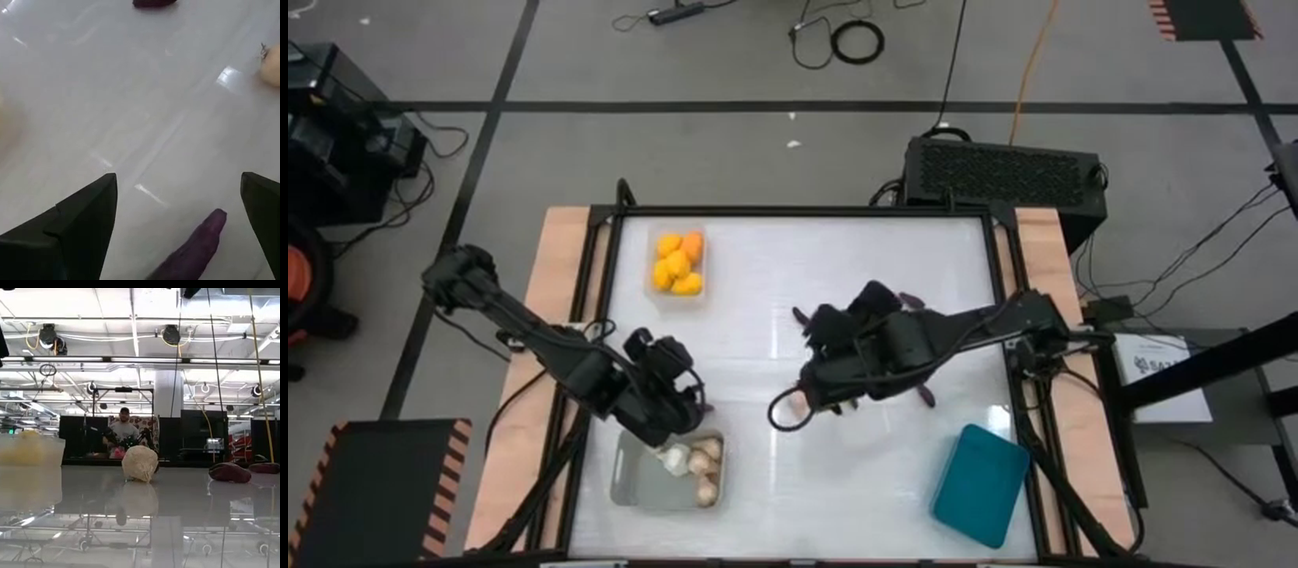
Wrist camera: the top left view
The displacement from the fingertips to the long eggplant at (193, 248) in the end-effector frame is 2 cm to the right, 10 cm down and 7 cm forward.
